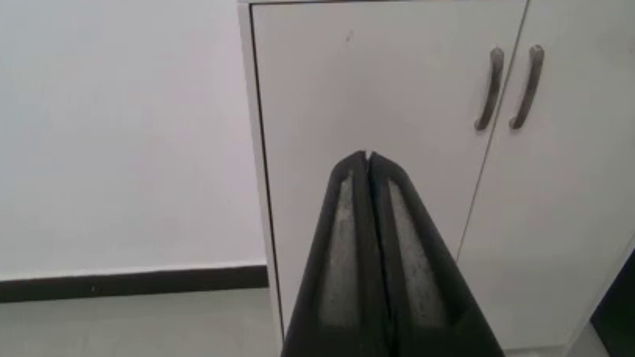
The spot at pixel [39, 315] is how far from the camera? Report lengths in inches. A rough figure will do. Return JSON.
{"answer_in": 40}

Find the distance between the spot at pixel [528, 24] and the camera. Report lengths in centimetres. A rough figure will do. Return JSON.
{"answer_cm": 44}

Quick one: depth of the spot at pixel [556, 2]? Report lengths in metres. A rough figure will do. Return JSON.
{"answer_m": 0.43}

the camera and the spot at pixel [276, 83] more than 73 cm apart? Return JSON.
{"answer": false}

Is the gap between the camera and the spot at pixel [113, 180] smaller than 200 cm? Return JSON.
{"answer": true}

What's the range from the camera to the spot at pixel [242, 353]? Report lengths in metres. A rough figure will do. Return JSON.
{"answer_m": 0.97}

